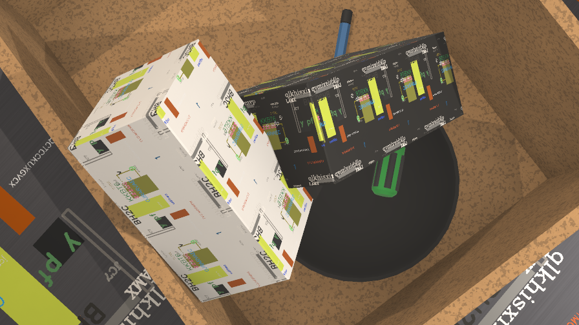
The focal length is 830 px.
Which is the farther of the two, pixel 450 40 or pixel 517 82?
pixel 450 40

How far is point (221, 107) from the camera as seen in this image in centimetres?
47.6

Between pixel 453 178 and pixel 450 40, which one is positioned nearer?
pixel 453 178

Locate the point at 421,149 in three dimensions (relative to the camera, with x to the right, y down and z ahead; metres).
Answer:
(0.110, -0.011, 0.690)

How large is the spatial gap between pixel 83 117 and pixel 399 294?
0.292 m

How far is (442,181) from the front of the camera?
0.676m

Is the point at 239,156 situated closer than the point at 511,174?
Yes

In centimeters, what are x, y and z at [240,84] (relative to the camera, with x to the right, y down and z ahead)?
(-4.3, -6.8, 72.2)

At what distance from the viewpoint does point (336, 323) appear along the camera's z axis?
2.294 ft

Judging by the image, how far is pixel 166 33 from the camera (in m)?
0.728

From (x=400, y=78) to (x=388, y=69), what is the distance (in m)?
0.015

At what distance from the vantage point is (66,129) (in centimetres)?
49.9

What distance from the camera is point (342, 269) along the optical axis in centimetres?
66.7

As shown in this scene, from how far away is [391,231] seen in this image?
2.279ft

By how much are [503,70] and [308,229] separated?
20.4 cm

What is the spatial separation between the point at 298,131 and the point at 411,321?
0.466 feet

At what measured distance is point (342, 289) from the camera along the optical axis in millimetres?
702

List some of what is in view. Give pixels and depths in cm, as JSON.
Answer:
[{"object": "box", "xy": [195, 174], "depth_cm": 44.4}, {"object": "screwdriver", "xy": [388, 174], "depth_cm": 64.9}]
